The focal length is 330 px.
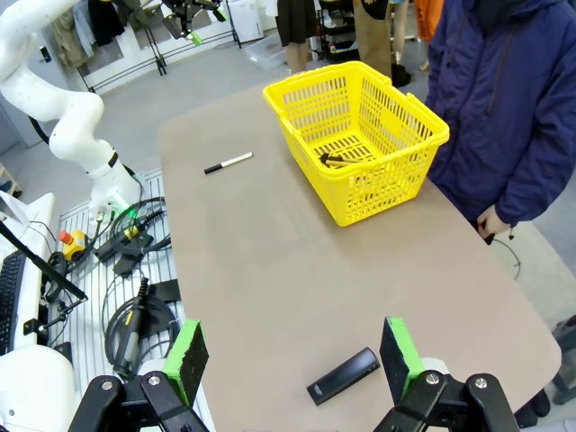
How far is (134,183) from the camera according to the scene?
1028 mm

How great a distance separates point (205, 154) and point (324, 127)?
34.2 centimetres

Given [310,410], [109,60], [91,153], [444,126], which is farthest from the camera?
[109,60]

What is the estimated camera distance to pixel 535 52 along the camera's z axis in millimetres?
450

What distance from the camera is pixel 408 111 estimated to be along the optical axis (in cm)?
59.7

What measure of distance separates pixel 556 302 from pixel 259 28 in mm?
4221

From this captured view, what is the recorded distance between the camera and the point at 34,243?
908mm

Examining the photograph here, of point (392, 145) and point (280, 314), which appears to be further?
point (392, 145)

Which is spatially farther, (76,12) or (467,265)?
(76,12)

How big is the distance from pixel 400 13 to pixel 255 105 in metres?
2.063

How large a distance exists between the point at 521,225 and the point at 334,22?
2396mm

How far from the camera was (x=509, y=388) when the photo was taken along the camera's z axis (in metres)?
0.399

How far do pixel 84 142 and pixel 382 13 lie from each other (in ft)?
6.134

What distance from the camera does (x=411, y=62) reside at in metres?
2.897

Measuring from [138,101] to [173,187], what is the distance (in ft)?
10.341

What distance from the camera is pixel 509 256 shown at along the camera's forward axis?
4.912 ft

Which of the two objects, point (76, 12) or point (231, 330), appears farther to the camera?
point (76, 12)

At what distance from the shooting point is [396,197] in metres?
0.625

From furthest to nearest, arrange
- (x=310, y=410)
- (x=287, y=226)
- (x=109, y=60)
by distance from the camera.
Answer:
(x=109, y=60) > (x=287, y=226) > (x=310, y=410)

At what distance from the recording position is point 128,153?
2.643 meters

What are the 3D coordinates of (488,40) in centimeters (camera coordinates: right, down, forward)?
(44.1, -40.3, 53.7)

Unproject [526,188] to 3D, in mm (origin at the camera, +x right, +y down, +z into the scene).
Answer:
(571, -86, 626)

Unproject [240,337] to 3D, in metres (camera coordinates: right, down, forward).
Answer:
(-0.082, 0.198, 0.547)
